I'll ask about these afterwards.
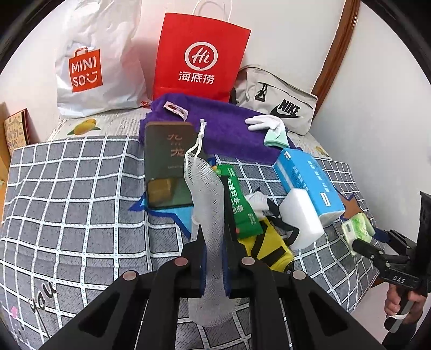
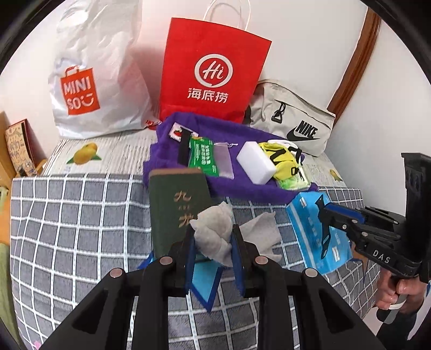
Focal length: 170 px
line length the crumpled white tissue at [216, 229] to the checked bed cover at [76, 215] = 23.1 cm
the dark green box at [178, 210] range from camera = 18.6 cm
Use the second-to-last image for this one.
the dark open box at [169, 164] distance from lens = 18.1 cm
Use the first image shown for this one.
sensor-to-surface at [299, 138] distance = 50.9 cm
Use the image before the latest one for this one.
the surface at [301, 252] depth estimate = 21.7 cm
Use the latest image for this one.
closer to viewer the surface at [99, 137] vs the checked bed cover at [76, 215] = the checked bed cover at [76, 215]
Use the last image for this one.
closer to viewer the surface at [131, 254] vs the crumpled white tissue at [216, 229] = the crumpled white tissue at [216, 229]
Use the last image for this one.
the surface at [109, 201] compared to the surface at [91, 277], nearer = the surface at [91, 277]
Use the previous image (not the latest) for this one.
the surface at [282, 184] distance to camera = 31.0 cm
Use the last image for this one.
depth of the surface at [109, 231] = 19.6 cm
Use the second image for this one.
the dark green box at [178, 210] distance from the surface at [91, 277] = 15.8 cm
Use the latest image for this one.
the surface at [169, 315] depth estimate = 15.5 cm
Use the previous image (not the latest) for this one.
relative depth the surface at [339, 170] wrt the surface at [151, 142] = 23.4 cm
